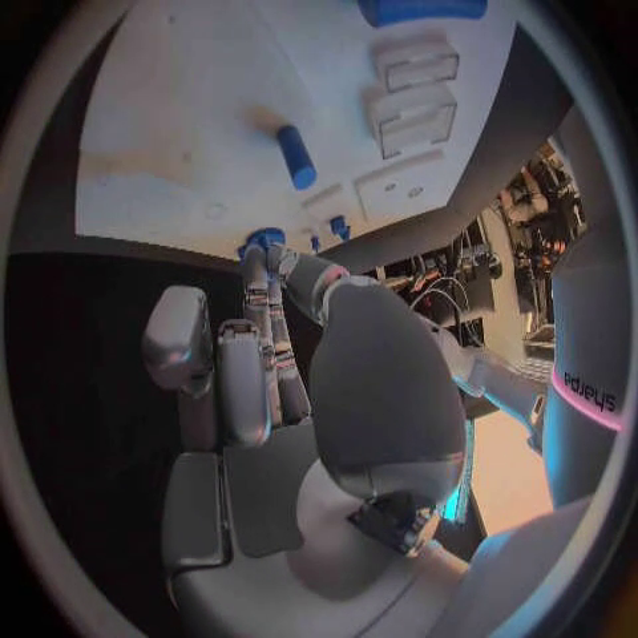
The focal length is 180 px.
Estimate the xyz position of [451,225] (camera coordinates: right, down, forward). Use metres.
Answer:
(0.371, -0.204, 0.377)

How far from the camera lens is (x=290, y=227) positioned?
251mm

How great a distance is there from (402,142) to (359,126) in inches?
1.51

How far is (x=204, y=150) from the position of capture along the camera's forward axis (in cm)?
9.8

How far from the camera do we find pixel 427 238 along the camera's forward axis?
45.4 centimetres

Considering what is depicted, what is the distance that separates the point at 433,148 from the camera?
0.134 m

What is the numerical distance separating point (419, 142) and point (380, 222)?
0.610 feet

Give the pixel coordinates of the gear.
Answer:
(265, 239)

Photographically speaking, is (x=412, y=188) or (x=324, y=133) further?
(x=412, y=188)

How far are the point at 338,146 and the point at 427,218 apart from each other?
298mm

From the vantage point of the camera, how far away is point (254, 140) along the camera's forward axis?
0.353 feet

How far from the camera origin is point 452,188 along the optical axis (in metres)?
0.211

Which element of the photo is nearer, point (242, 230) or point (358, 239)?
point (242, 230)

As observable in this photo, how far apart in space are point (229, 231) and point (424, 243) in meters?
0.566

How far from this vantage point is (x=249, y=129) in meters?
0.098

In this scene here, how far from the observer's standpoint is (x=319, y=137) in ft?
0.397

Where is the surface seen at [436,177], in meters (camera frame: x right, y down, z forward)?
(0.169, -0.157, 0.184)

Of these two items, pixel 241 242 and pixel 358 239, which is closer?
pixel 241 242
